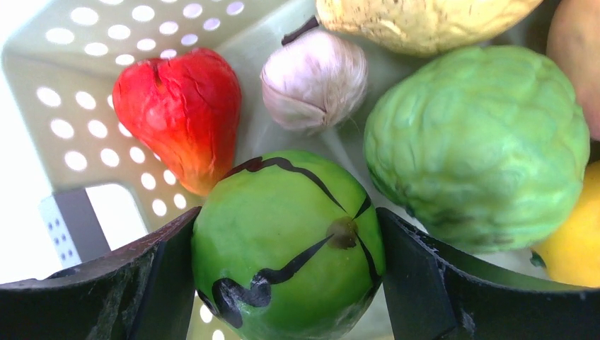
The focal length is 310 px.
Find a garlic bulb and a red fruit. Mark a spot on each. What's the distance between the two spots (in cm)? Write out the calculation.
Garlic bulb: pixel (315, 71), depth ≈ 12.1 cm
Red fruit: pixel (175, 95), depth ≈ 12.6 cm
Gap across the image ≈ 5.8 cm
Depth gap = 12.6 - 12.1 = 0.5 cm
Total distance = √(gap across the image² + depth gap²) = √(5.8² + 0.5²) = 5.8 cm
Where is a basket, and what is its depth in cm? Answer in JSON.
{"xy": [67, 54], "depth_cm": 12.8}
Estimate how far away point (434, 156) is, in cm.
9.4
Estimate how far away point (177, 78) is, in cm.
12.6
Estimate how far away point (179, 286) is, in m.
0.11
